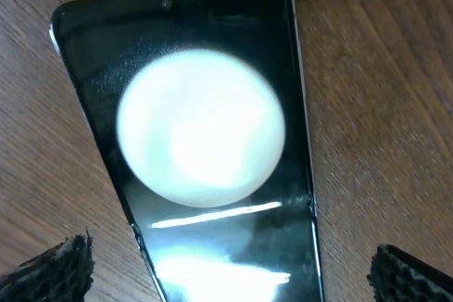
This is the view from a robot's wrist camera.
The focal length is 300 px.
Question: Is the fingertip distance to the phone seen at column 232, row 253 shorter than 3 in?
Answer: Yep.

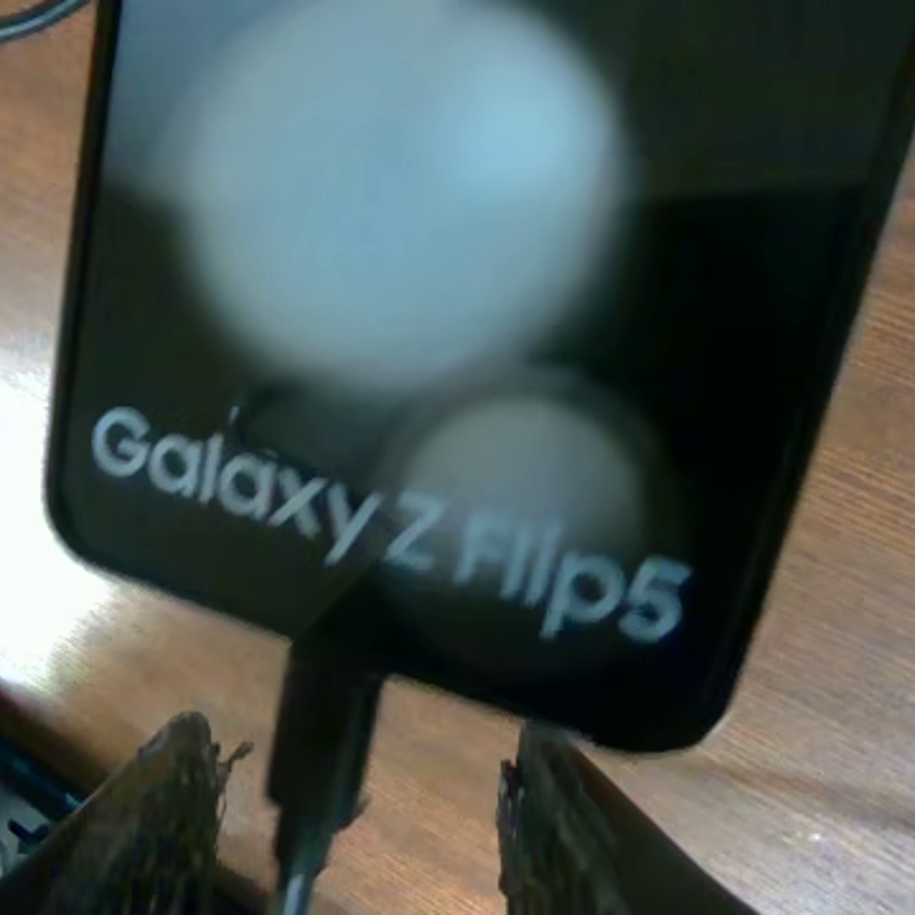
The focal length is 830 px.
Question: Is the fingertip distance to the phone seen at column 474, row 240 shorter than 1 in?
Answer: Nope.

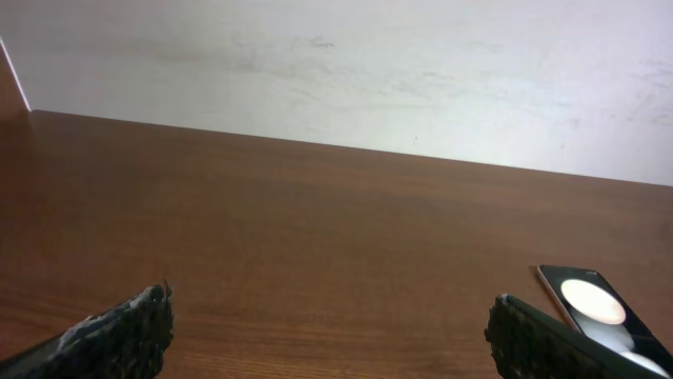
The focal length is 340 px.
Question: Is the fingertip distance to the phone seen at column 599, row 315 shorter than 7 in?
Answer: Nope.

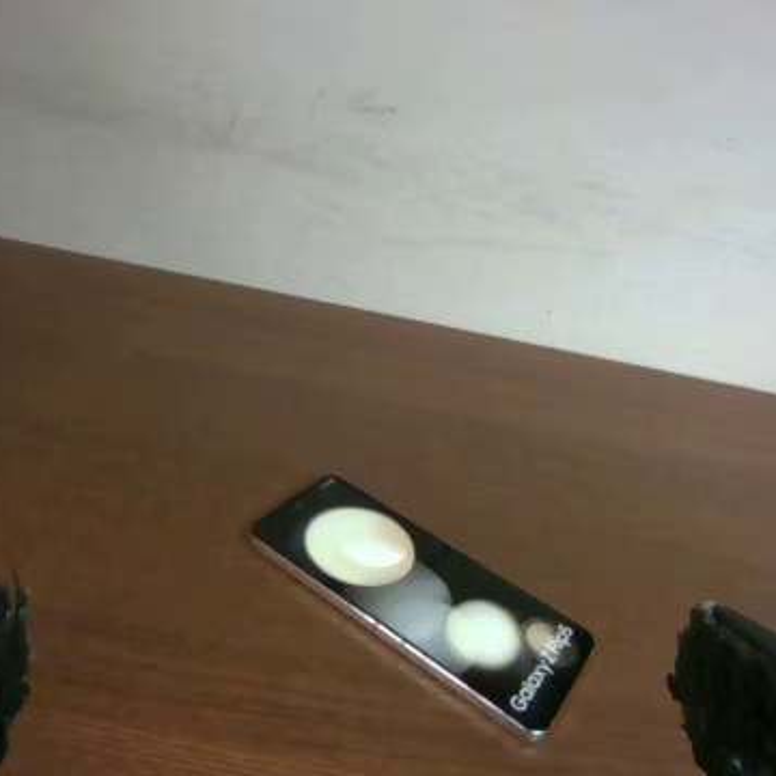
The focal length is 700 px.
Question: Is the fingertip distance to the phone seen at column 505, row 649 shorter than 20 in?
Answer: Yep.

